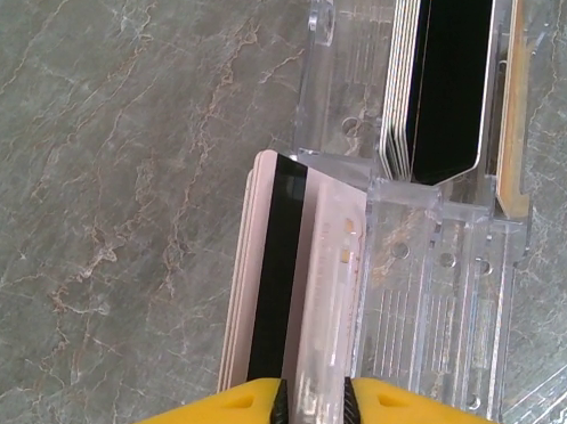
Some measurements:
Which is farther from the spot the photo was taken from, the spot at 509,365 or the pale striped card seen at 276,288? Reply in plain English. The spot at 509,365 is the more distant one.
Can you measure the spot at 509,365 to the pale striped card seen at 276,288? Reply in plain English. Somewhere around 15 cm.
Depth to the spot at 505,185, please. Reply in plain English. Estimated at 17 cm.
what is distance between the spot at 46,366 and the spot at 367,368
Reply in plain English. Close to 15 cm.
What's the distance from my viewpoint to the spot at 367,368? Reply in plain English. Its depth is about 20 cm.
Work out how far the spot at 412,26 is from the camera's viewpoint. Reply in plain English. 12 cm from the camera.
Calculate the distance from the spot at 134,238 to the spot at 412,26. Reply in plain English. It comes to 16 cm.
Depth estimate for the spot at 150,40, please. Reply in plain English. Looks like 23 cm.
